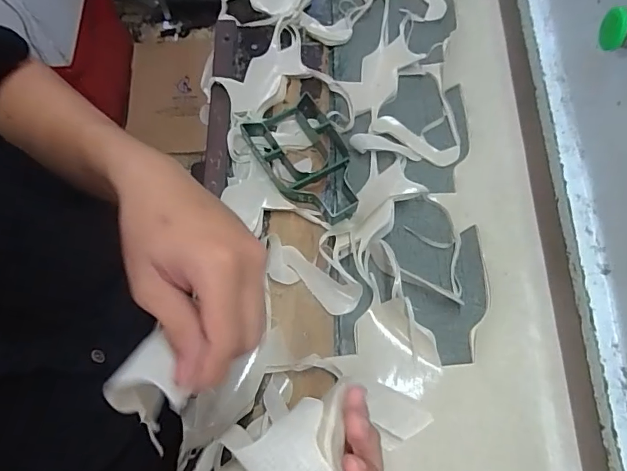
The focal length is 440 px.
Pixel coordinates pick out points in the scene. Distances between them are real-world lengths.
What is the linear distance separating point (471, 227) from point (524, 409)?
23.4 cm

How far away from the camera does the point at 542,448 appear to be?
1.646 ft

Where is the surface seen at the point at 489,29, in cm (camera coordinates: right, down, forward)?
(27.2, -31.5, 68.8)

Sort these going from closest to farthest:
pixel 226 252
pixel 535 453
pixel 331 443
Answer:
pixel 226 252 < pixel 331 443 < pixel 535 453

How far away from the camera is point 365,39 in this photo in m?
0.723

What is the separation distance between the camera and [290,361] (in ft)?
1.721

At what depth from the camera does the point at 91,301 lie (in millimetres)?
341

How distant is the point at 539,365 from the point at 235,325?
0.453m

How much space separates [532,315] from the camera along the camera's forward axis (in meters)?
0.552

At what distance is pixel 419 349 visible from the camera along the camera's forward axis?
0.528m

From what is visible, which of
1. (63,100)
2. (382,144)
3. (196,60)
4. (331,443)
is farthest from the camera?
(196,60)

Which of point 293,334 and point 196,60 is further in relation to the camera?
point 196,60

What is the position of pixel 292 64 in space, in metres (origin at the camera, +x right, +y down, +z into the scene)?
(-0.030, -0.261, 0.691)

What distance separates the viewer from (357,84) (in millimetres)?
680

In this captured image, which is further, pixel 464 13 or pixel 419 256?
pixel 464 13

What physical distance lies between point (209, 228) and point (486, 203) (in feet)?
1.534

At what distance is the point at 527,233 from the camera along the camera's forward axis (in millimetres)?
580

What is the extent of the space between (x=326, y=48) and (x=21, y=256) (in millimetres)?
576

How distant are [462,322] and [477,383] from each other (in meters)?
0.075

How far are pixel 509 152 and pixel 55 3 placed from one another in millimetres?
1328

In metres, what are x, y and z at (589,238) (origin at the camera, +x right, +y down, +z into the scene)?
(0.309, 0.004, 0.489)

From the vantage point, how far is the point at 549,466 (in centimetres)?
49.5

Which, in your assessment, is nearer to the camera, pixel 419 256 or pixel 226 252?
pixel 226 252
